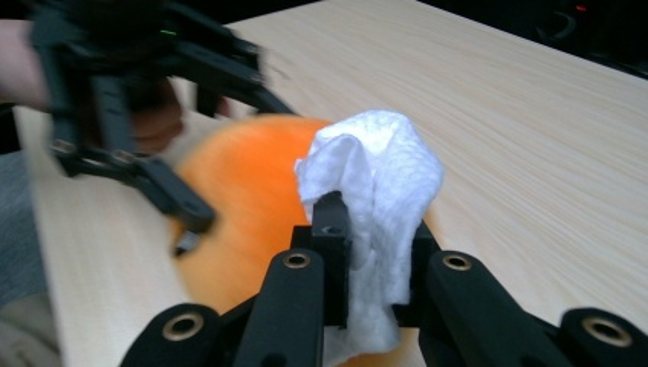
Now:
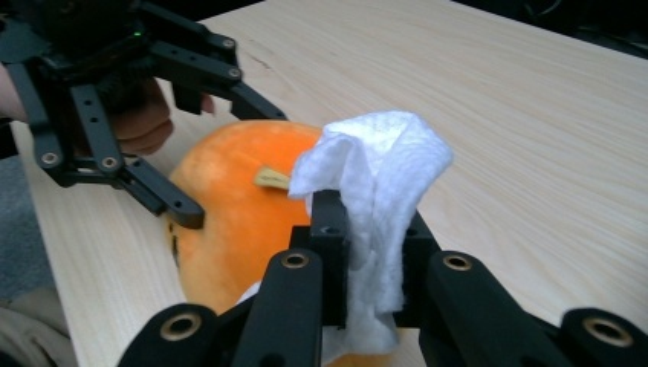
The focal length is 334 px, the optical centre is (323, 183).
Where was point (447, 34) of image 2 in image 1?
[470, 53]
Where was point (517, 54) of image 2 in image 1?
[543, 77]
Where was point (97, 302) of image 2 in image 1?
[94, 320]
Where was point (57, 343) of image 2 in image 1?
[46, 359]
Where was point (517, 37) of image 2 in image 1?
[542, 60]
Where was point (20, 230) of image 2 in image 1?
[17, 226]
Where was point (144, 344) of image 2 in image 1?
on the gripper
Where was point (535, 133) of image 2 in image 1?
[567, 161]
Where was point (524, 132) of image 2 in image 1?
[556, 159]
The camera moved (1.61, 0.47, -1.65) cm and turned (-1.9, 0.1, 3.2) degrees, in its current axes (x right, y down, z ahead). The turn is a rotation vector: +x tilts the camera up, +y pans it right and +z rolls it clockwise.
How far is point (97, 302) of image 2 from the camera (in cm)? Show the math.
Same point in image 1: (94, 320)
Lens distortion: small
With the camera's turn undone = (94, 320) rotated by (1.9, -0.1, -3.2) degrees = (104, 320)
Shift in y = 320 − 302 = 18 px
Pixels from centre = 320 − 183 = 137 px
Depth = (focal length × move down − pixels from centre × move ahead) / shift = (334 × 0.47 − 137 × (-1.65)) / 18 = (156.98 − (-226.05)) / 18 = 383.03 / 18 = 21.3 cm
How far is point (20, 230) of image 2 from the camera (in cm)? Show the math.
Same point in image 1: (17, 226)
Lens distortion: small
With the camera's turn undone = (17, 226) rotated by (1.9, -0.1, -3.2) degrees = (20, 232)
Shift in y = 232 − 230 = 2 px, too small to triangulate
Depth ≈ 103.0 cm
